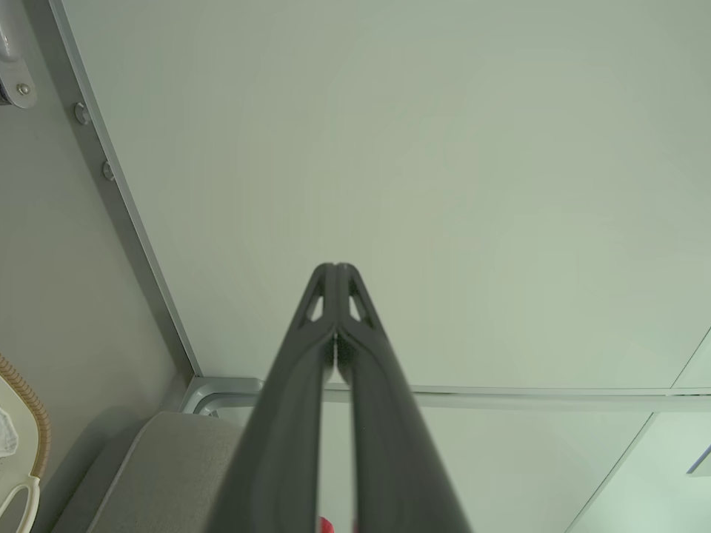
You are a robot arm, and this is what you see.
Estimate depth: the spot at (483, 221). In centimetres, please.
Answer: 61.7
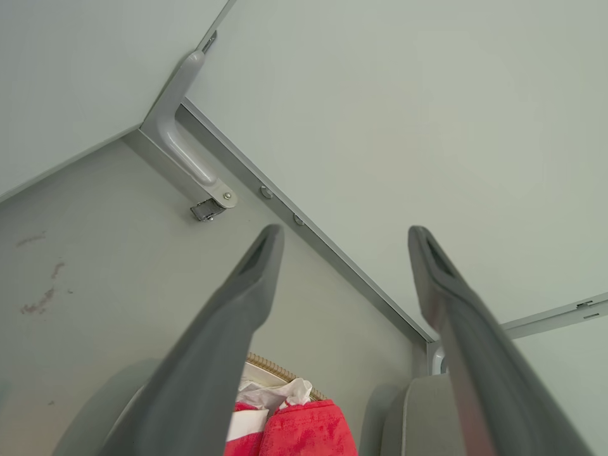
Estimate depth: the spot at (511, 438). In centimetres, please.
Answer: 4.9
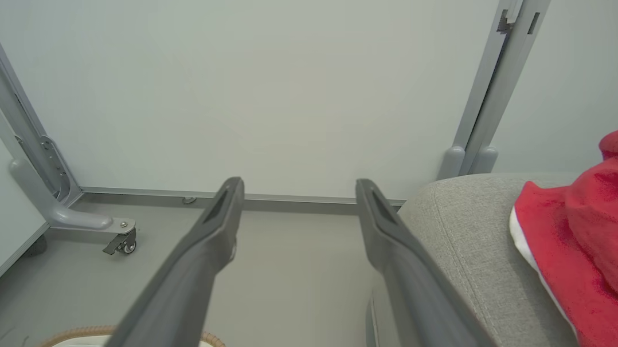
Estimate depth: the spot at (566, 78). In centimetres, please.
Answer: 51.8
